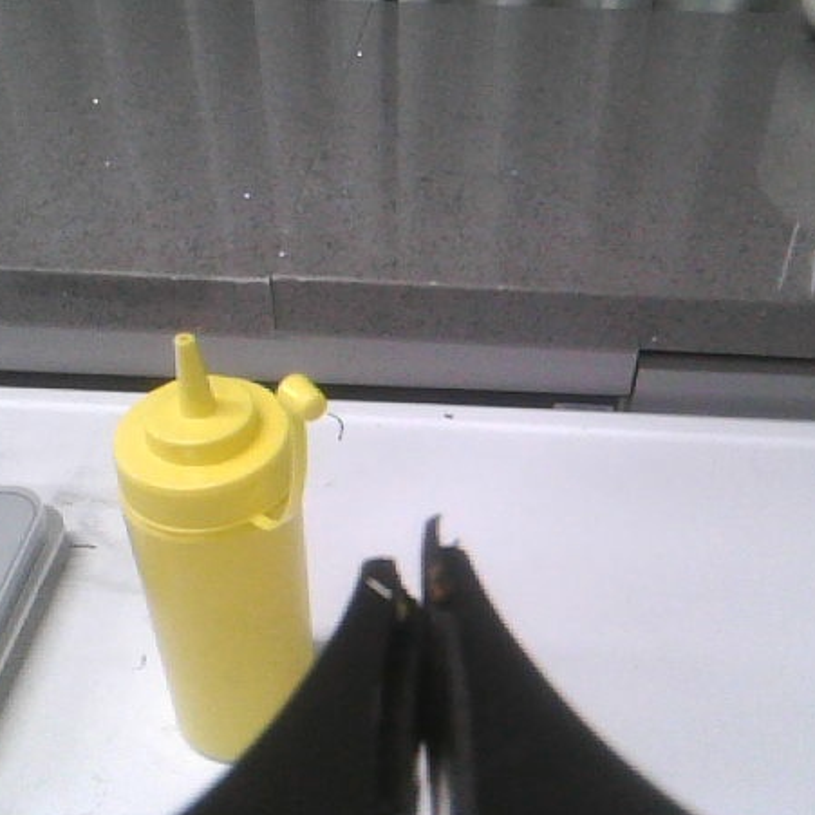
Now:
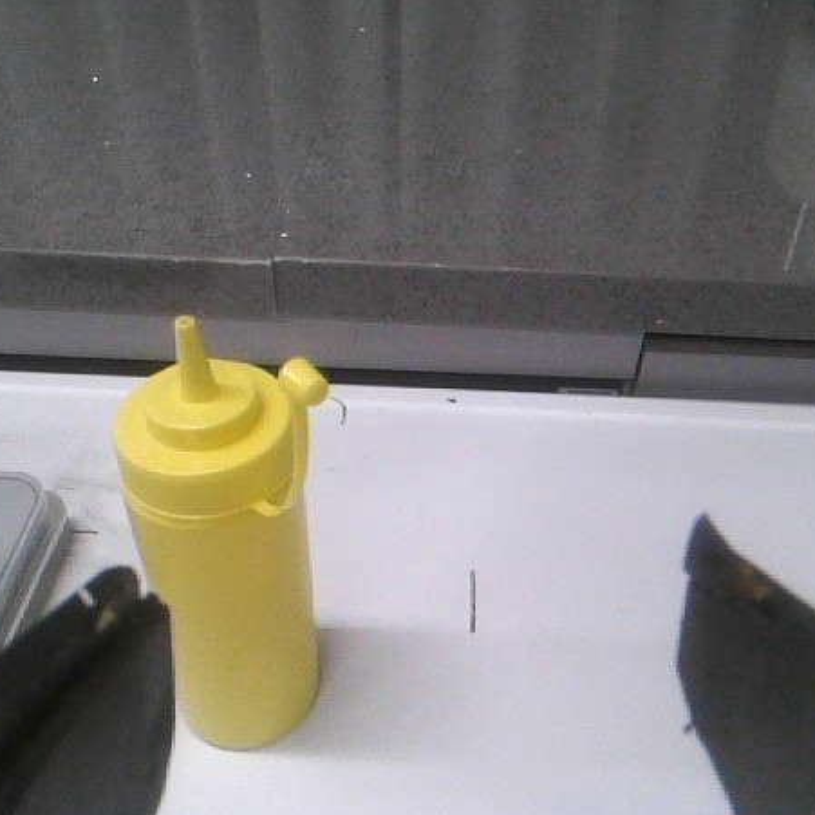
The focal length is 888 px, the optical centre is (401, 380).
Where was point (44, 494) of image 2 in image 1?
[42, 508]
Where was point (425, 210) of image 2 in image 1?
[422, 229]
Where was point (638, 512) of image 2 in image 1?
[634, 528]
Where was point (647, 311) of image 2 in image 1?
[642, 329]
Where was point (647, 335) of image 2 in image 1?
[642, 352]
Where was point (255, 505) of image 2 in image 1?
[253, 518]
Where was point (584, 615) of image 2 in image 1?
[580, 630]
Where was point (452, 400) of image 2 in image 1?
[449, 416]
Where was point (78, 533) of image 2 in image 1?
[76, 548]
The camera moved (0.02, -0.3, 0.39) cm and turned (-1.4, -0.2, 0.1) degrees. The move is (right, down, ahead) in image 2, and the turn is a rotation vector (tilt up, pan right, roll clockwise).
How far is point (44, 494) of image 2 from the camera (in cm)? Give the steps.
Same point in image 1: (42, 508)
Lens distortion: small
Corrected for the turn = (42, 508) rotated by (1.4, 0.2, -0.1) degrees = (47, 486)
Parallax in y = 486 - 494 = -8 px, too small to triangulate
Depth by eye: about 44.7 cm
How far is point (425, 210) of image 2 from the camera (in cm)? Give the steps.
Same point in image 1: (422, 229)
Lens distortion: small
Corrected for the turn = (422, 229) rotated by (1.4, 0.2, -0.1) degrees = (425, 207)
Parallax in y = 207 - 210 = -3 px, too small to triangulate
Depth by eye: about 56.2 cm
